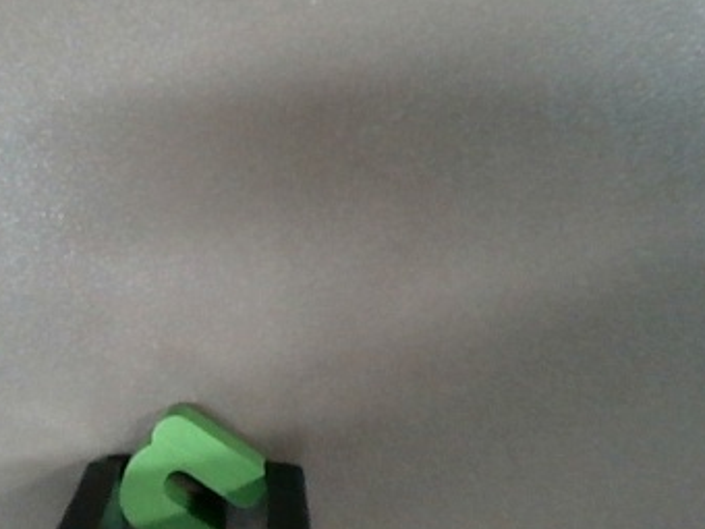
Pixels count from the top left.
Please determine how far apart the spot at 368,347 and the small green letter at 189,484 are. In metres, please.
0.044m
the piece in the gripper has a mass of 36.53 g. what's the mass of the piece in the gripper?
its mass is 36.53 g.
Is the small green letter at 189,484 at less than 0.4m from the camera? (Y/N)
Y
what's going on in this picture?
a black gripper is holding a curvy green piece with a hole in it over a plain grey surface.
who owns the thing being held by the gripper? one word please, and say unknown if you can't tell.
unknown
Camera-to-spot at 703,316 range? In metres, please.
0.163m
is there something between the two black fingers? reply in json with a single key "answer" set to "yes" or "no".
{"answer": "yes"}
